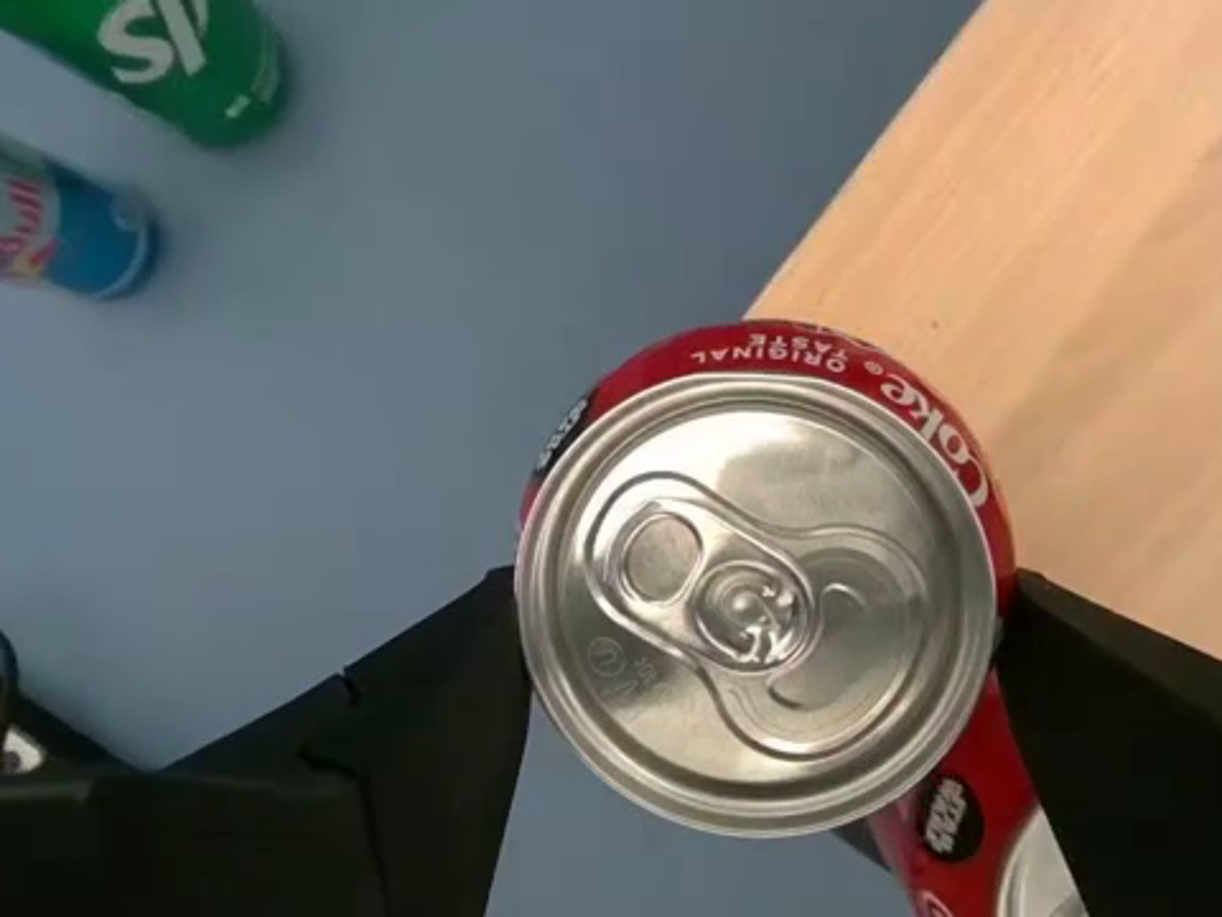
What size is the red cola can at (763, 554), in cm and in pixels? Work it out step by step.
Actual size ≈ 6.4 cm
Opposite edges: (763, 322), (763, 834)
Apparent size = 834 - 322 = 512 px
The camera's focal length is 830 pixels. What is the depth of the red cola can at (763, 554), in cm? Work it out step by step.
Depth = focal length × actual size / apparent size = 830 × 6.4 / 512 = 10.4 cm
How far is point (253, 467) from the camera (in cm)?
35.9
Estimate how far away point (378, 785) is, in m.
0.061
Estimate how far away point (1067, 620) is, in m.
0.088
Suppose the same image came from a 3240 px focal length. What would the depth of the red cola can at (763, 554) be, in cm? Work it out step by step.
Depth = focal length × actual size / apparent size = 3240 × 6.4 / 512 = 40.5 cm
